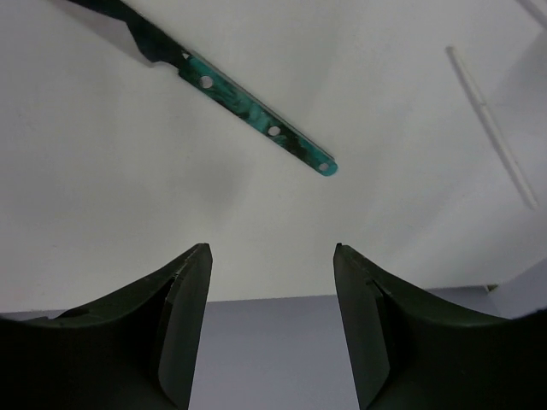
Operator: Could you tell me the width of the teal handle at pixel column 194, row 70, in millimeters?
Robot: roughly 13mm
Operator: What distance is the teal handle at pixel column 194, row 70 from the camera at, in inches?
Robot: Maybe 6.0in.
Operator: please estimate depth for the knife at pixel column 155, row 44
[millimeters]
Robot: About 143mm from the camera.
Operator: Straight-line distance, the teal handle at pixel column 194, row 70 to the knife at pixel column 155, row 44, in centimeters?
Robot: ~1.9cm
